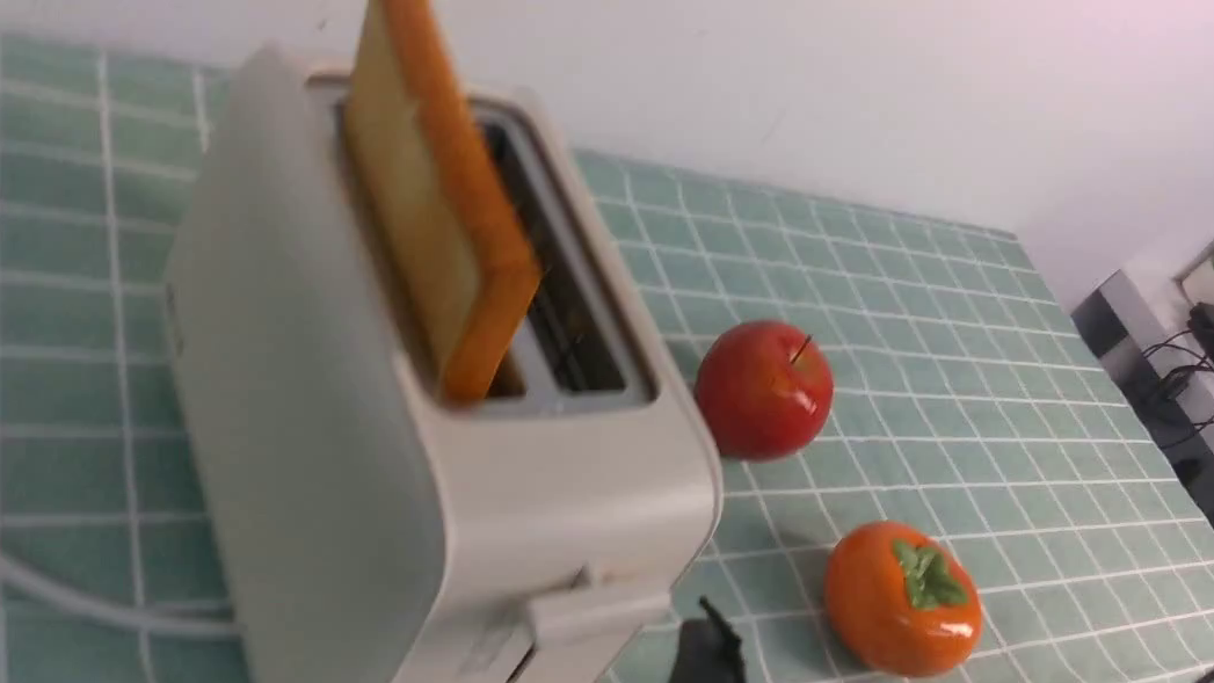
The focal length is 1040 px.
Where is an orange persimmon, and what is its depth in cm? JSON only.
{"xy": [901, 597], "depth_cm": 54.5}
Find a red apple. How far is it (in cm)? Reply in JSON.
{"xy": [763, 389], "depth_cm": 58.0}
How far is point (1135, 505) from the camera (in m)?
0.857
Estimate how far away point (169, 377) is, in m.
0.462
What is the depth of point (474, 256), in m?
0.291
